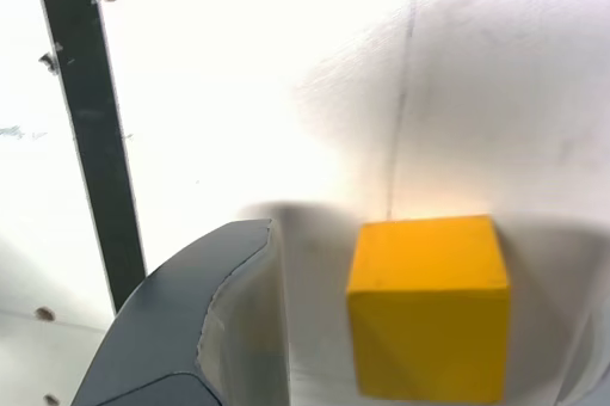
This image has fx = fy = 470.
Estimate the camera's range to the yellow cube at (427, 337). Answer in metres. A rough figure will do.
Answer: around 0.12 m
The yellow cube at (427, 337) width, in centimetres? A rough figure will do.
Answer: around 4 cm
